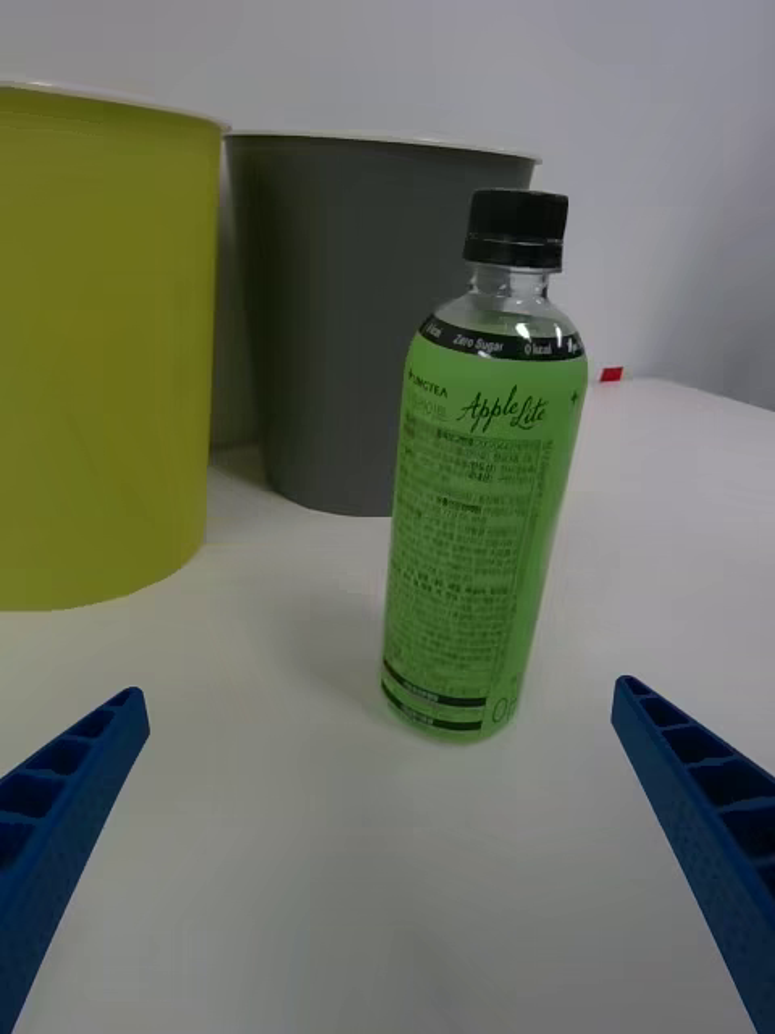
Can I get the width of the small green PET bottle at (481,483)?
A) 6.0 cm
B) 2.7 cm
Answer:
A
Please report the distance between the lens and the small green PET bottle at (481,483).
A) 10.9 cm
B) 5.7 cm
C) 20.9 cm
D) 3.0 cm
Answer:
C
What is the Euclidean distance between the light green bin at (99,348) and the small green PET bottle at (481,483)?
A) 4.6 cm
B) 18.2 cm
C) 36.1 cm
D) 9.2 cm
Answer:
B
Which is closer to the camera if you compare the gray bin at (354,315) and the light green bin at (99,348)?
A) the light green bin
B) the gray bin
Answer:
A
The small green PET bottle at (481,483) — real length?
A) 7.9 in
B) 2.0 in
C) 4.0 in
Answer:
A
